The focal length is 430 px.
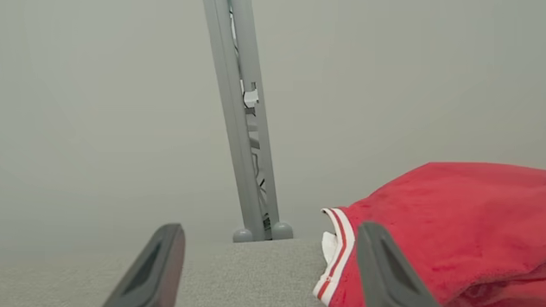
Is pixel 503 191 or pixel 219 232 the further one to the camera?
pixel 219 232

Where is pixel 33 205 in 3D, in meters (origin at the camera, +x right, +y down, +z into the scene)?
(-0.452, 0.097, 0.791)

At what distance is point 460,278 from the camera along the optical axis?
27.7cm

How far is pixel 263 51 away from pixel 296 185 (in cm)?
24.4

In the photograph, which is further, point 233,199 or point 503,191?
point 233,199

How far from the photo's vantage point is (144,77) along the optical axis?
708mm

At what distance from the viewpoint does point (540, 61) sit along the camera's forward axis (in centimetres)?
65.4

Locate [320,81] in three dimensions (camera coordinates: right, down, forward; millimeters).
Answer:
(78, -117, 701)

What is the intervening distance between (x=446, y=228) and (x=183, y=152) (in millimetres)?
528

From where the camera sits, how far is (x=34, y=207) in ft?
2.599

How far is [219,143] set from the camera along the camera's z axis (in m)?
0.744

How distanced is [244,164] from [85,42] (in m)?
0.330

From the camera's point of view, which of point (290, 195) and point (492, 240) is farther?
point (290, 195)

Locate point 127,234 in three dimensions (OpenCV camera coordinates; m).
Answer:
(-0.276, 0.154, 0.805)

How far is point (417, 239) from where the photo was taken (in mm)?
312

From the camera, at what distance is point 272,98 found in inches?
28.24

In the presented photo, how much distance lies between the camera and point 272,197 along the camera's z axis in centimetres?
78.4

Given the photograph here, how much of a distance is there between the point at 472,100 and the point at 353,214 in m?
0.412

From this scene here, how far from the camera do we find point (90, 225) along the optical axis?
0.801 metres

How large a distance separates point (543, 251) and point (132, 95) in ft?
2.051

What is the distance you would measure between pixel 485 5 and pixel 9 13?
2.427 feet
